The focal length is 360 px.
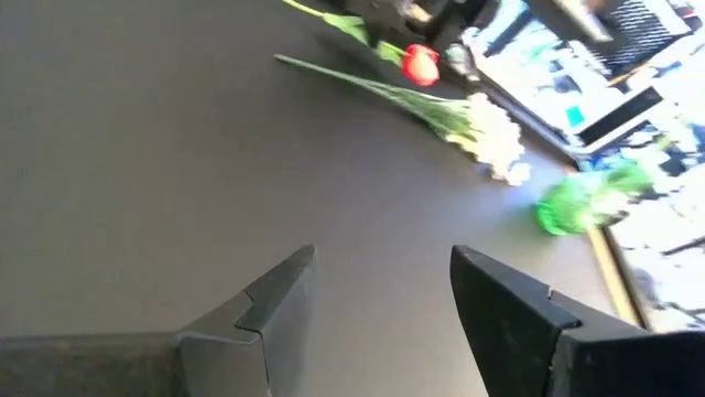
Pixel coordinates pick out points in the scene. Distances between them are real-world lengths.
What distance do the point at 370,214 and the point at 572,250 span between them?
359 millimetres

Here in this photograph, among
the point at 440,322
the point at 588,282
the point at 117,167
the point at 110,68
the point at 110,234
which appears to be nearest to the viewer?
the point at 110,234

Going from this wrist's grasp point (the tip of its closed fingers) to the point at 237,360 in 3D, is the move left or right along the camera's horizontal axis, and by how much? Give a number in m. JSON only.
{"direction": "left", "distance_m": 0.027}

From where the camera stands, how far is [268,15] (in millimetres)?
391

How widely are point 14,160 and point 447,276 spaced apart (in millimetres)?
316

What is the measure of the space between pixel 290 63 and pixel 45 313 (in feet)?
0.952

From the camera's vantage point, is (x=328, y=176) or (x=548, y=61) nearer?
(x=328, y=176)

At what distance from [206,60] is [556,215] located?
455 mm

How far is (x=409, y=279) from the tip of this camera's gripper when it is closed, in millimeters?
203

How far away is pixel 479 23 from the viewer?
480 millimetres

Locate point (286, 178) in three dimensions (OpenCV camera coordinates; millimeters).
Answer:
(-58, -17, 287)

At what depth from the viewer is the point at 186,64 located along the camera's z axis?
11.46 inches

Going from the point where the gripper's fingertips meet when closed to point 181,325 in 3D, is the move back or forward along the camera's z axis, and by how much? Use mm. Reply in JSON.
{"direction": "forward", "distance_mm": 84}

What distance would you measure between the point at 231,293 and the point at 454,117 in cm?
35.8

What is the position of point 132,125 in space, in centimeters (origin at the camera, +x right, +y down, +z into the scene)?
(-15.1, -5.0, 23.7)

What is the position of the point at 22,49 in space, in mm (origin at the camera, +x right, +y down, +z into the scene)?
(-212, -94, 224)

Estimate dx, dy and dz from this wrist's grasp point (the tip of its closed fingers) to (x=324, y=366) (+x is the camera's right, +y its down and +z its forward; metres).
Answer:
(-0.033, 0.087, 0.116)

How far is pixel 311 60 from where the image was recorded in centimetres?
39.2

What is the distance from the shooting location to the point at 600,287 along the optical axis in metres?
0.506

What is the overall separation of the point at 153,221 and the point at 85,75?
0.116 m

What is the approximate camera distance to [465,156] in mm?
477

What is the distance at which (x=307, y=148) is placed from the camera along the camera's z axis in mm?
319

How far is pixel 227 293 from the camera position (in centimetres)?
21.5

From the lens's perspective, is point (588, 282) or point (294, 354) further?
point (588, 282)

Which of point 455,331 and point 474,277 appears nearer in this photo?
point 474,277

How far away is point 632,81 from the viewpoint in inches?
84.94

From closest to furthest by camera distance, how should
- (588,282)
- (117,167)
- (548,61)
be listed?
(117,167)
(588,282)
(548,61)
